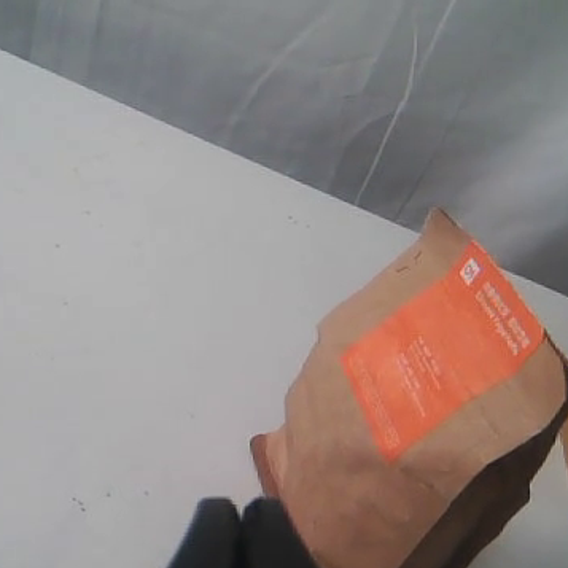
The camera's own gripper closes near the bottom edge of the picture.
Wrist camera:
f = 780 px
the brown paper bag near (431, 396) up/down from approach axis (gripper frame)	Down: 66 mm
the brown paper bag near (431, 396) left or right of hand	Right
